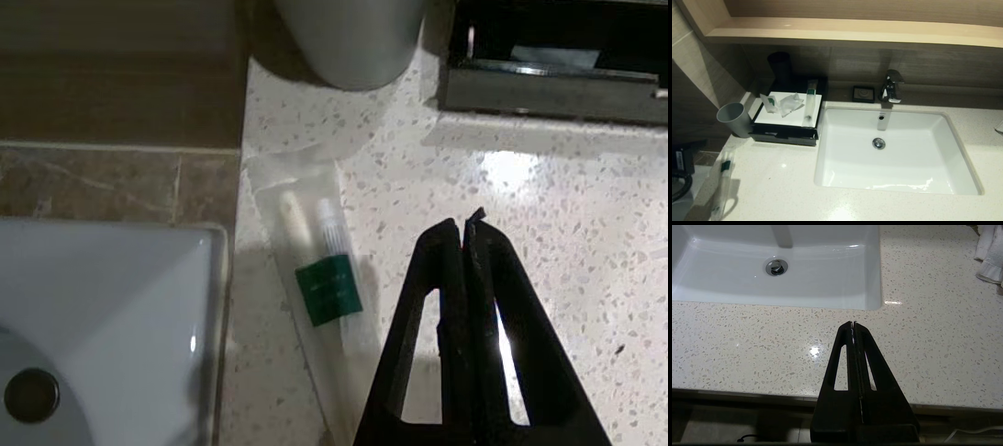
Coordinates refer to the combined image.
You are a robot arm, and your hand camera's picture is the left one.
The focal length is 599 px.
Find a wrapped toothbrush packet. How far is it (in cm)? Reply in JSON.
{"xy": [324, 290], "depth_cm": 27.5}
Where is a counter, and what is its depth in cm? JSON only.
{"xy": [650, 316], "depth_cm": 28.9}
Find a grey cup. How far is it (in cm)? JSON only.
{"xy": [338, 5], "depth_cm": 20.5}
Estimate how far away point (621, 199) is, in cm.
29.6
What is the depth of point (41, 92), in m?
0.42
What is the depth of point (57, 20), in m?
0.32
